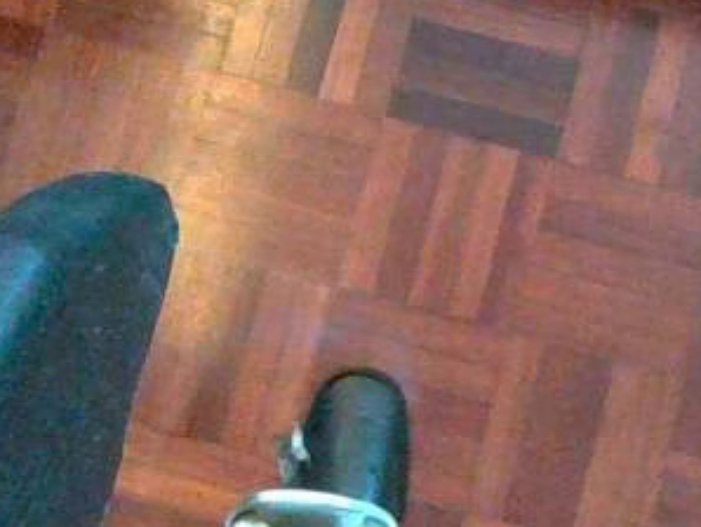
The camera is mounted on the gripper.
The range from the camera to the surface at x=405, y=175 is 668 millimetres.
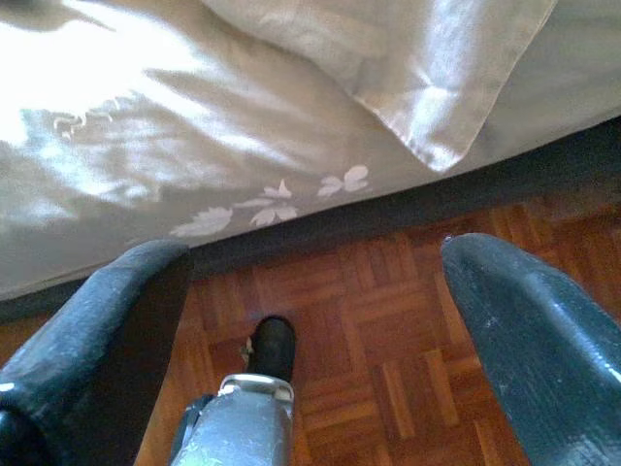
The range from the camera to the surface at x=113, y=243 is 333 millimetres.
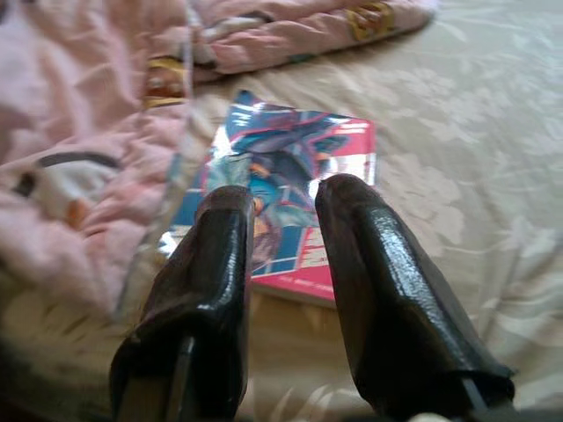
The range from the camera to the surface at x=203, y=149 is 337 millimetres.
